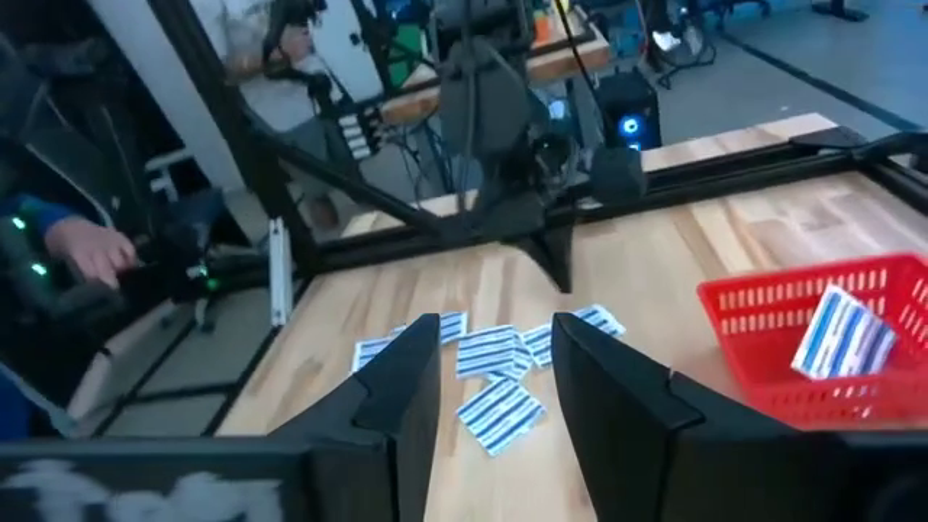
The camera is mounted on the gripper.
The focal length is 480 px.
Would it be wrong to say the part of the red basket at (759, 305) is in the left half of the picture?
yes
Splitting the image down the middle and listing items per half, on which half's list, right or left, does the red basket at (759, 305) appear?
right
